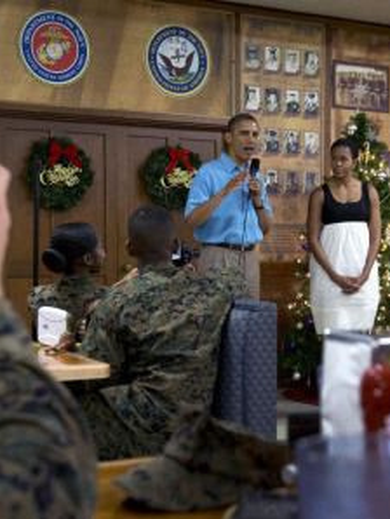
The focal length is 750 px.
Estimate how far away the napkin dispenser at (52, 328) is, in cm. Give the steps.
Opposite edges: (51, 306), (51, 346)
Physical size ≈ 16.4 cm
Size in pixels = 346 − 306 = 40 px
Depth = focal length × physical size / size in pixels = 750 × 16.4 / 40 = 307.5 cm
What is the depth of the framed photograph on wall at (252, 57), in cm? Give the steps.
Opposite edges: (253, 44), (251, 70)
Physical size ≈ 25.7 cm
Size in pixels = √((253 − 251)² + (70 − 44)²) = 26 px
Depth = focal length × physical size / size in pixels = 750 × 25.7 / 26 = 741.3 cm
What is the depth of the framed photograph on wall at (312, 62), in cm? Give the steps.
Opposite edges: (312, 50), (312, 76)
Physical size ≈ 25.7 cm
Size in pixels = 76 − 50 = 26 px
Depth = focal length × physical size / size in pixels = 750 × 25.7 / 26 = 741.3 cm
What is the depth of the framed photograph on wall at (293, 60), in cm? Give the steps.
Opposite edges: (292, 49), (292, 74)
Physical size ≈ 25.0 cm
Size in pixels = 74 − 49 = 25 px
Depth = focal length × physical size / size in pixels = 750 × 25.0 / 25 = 750.0 cm
